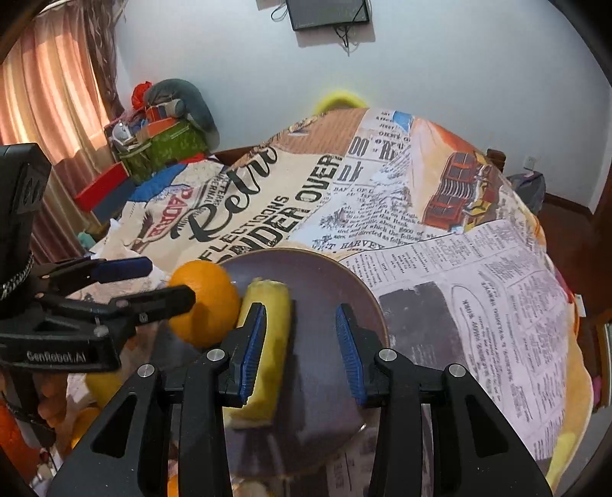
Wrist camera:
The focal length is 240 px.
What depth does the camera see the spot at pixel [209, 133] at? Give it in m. Approximately 1.482 m.
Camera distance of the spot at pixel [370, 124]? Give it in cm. It's roughly 43.4 cm from the lens.
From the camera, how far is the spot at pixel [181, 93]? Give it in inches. The spot at pixel [181, 93] sits about 44.8 in away.
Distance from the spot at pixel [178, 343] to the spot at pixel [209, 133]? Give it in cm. Best guess: 170.6 cm.
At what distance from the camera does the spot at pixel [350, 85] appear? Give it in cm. The depth is 103.1 cm.
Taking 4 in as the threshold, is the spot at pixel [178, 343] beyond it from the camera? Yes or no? yes
